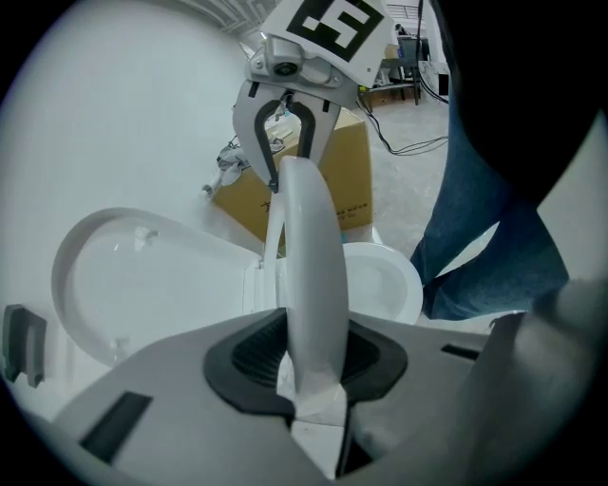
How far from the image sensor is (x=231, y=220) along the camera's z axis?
82.8 centimetres

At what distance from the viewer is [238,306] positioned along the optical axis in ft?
1.378

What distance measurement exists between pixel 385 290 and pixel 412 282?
0.154m

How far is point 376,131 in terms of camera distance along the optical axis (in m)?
1.362

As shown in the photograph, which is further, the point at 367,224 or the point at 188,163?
the point at 367,224

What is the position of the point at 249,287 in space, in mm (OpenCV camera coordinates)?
(-182, 160, 464)

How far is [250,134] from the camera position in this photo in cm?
11.2

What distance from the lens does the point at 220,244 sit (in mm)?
422

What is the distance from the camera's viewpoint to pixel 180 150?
0.524m

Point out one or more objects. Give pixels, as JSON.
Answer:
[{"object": "white oval plastic toilet seat", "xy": [309, 276]}]

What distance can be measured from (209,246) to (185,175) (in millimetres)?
475

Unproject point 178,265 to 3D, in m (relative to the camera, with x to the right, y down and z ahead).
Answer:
(-0.330, 0.066, 0.309)

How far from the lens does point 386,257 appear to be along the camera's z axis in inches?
15.62

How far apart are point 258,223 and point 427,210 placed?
112.8 cm

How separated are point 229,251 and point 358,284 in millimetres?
517

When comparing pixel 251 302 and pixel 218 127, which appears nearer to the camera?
pixel 251 302

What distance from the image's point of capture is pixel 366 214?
82.6 cm

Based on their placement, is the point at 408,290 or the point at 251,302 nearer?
the point at 408,290
